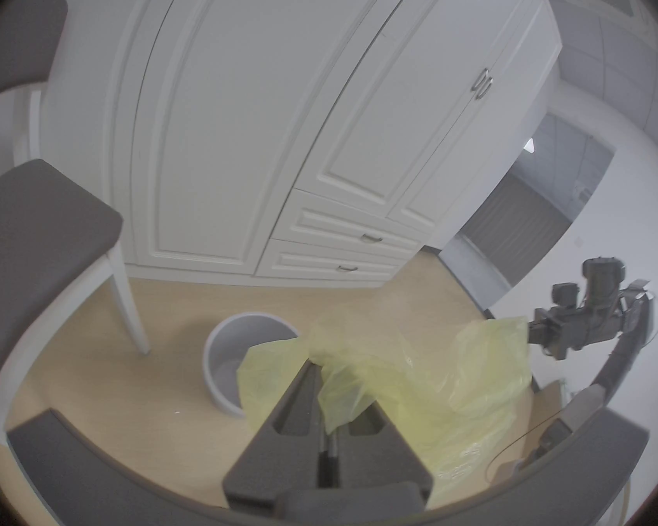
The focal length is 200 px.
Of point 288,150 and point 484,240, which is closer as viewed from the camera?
point 288,150

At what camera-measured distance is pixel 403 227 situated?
83.7cm

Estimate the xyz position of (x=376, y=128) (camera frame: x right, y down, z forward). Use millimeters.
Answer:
(126, -357, 464)

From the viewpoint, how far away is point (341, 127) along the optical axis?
434mm

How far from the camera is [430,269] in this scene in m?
1.962

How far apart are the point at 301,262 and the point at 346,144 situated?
443 mm

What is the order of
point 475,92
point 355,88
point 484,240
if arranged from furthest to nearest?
1. point 484,240
2. point 475,92
3. point 355,88

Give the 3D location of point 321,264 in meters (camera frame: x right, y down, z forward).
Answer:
(-0.030, 0.007, 0.818)

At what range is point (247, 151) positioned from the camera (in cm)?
40.0

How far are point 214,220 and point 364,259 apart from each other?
2.062 ft

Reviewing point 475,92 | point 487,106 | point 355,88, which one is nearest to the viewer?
point 355,88

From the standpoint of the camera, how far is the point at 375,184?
0.611m

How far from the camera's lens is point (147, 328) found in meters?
0.453

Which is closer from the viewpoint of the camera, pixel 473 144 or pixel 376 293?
pixel 473 144

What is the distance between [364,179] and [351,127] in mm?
172

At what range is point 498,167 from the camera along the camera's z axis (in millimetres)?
1696

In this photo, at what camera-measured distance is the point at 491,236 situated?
5.442m

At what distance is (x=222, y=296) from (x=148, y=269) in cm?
27.5

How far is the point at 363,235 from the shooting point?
771 millimetres

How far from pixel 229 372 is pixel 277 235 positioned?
0.439m

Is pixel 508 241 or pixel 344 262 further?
pixel 508 241

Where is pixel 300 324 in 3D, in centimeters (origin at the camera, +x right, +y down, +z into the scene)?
(-11.2, 24.1, 76.7)

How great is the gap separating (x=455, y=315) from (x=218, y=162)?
1.874 meters
